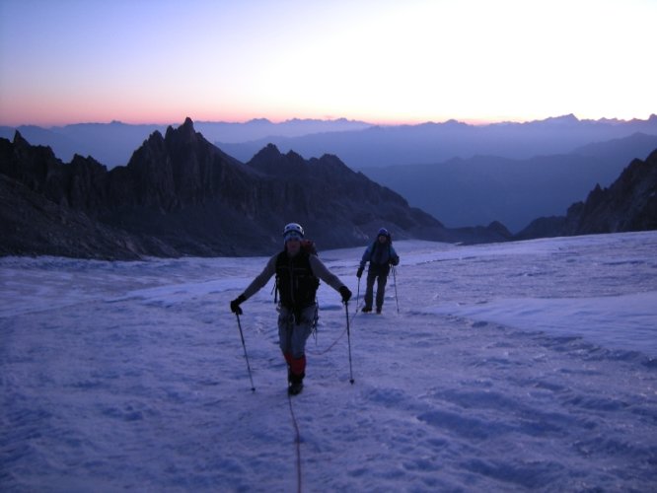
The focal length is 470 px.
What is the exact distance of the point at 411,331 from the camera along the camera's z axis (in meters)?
11.2

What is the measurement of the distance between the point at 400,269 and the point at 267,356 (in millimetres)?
16923

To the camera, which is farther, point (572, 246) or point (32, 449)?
point (572, 246)

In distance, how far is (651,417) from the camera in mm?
5539

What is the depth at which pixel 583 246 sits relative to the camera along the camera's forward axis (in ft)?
99.8

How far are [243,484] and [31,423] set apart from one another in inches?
154

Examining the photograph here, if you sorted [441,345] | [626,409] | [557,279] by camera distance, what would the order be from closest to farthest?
[626,409], [441,345], [557,279]

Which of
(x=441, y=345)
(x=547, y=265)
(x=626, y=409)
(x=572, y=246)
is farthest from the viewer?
(x=572, y=246)

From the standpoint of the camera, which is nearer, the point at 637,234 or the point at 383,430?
the point at 383,430

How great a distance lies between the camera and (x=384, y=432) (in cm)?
587

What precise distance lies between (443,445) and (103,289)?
110 ft

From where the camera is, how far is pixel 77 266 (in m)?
43.2

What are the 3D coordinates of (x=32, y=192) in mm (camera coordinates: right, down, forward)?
(-35600, -6457, 56281)

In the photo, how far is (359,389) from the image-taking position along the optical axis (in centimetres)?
742

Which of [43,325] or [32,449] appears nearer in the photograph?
[32,449]

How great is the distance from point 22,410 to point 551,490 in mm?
7555

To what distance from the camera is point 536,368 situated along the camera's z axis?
7.67m

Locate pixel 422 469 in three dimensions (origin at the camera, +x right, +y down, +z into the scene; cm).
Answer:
(101, 239, 501)

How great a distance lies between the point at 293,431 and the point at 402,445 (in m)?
1.45

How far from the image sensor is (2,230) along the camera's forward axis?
1837 inches

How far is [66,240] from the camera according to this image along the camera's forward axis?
168ft

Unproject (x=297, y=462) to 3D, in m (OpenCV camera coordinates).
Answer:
(-0.36, 2.48, 5.36)

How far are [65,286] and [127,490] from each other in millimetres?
33217
